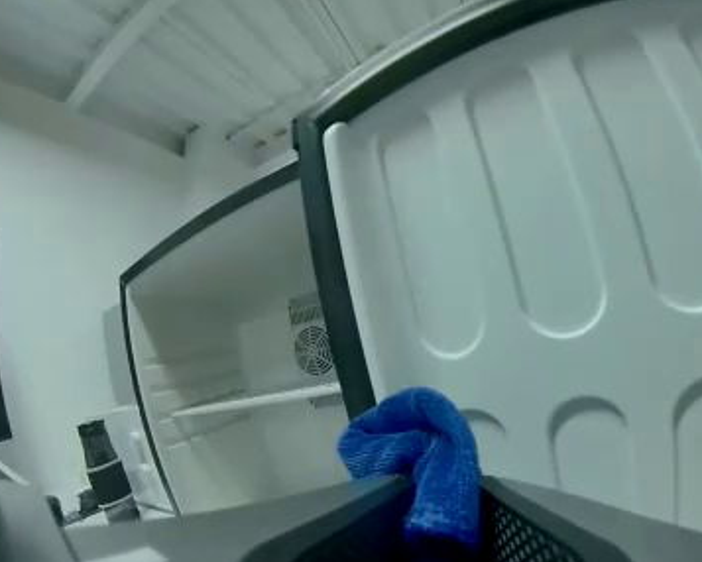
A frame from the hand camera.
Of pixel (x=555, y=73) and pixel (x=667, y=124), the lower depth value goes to pixel (x=667, y=124).
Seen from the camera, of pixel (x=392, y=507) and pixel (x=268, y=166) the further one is pixel (x=268, y=166).
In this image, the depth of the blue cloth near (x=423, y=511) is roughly 74mm.
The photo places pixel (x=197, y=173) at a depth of 2265mm.
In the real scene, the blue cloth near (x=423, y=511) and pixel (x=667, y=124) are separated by 187mm, point to point.
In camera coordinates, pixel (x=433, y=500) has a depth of 76mm.
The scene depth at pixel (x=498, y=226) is 132mm.
